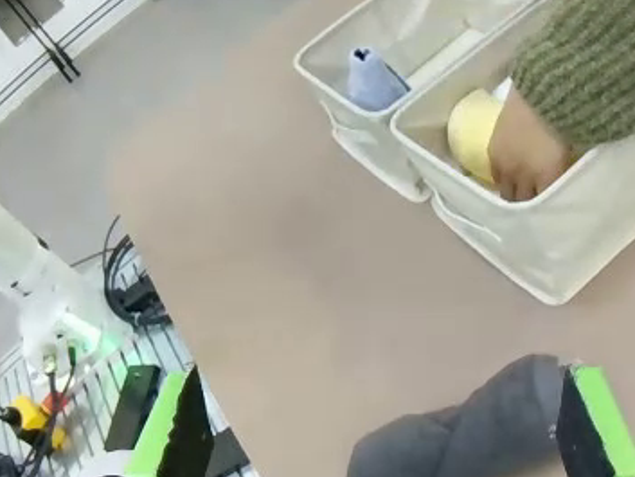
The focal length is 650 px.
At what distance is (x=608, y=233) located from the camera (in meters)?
0.57

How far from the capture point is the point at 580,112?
0.46 m

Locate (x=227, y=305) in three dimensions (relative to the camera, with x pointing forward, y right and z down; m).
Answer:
(0.812, -0.113, 0.084)

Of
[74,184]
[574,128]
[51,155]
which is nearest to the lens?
[574,128]

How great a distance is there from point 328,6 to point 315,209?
0.51 m

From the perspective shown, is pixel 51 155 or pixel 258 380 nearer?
pixel 258 380

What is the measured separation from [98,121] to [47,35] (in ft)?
3.85

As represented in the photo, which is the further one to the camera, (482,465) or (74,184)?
(74,184)

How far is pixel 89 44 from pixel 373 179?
13.121 feet

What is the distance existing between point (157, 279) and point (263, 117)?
1.027 ft

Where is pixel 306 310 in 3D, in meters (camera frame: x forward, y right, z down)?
(0.749, -0.013, 0.083)

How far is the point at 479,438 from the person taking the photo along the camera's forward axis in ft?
1.59

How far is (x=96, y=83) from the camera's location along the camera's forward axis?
3.74 m

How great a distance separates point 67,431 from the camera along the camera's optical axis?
1.01 m

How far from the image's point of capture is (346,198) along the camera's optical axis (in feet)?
2.71

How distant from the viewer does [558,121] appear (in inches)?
18.68

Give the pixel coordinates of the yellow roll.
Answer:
(474, 132)

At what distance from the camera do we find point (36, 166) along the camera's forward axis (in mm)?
3437
